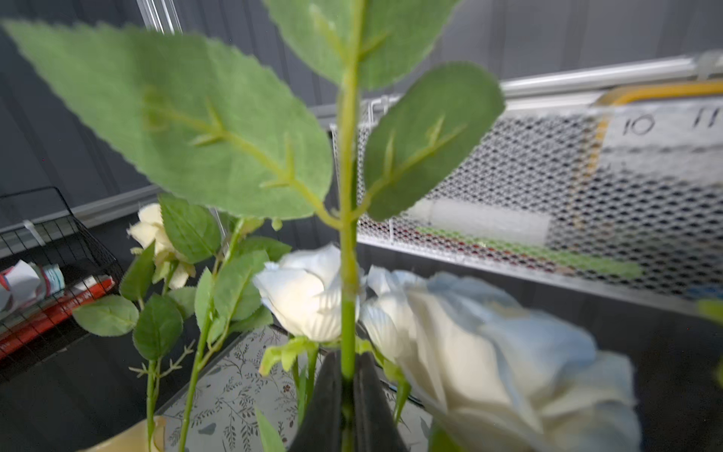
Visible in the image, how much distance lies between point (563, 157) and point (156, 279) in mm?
379

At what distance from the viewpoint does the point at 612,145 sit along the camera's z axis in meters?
0.169

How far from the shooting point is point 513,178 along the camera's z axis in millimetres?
205

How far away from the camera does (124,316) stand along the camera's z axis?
23.9 cm

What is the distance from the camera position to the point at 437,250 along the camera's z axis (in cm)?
21.4

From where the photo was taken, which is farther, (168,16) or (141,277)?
(168,16)

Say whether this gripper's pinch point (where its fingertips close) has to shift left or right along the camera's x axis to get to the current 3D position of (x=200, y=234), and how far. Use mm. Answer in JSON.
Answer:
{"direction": "left", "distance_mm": 114}

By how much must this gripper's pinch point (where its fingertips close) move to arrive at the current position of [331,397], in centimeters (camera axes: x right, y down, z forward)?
(-0.6, -0.5, -2.4)

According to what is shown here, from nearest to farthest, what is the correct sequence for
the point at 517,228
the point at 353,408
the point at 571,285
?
the point at 353,408, the point at 571,285, the point at 517,228

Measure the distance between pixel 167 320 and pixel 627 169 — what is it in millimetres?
383

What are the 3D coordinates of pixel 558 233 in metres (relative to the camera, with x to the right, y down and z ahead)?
(0.148, 0.009, 0.181)

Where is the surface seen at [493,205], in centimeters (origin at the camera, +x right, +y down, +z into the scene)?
(11.9, -1.2, 21.0)

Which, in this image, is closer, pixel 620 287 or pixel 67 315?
pixel 620 287

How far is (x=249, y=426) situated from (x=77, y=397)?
0.296 meters

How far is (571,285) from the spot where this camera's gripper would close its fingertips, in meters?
0.164

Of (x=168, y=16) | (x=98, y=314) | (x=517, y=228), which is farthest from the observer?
(x=168, y=16)

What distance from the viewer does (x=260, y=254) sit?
0.191 meters

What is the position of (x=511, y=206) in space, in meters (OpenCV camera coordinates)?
(0.128, -0.011, 0.203)

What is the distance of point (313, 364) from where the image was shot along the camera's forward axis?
157 millimetres

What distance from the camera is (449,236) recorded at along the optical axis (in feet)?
0.709

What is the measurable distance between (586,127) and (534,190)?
5.1cm

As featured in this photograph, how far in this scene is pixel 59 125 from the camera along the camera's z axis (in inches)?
14.88

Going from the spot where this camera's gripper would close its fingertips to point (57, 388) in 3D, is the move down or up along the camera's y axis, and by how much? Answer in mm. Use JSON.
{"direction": "down", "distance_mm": 203}

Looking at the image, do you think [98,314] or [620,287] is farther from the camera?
[98,314]

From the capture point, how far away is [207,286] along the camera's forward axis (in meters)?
0.199

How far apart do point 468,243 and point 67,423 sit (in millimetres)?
687

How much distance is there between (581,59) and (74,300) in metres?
0.564
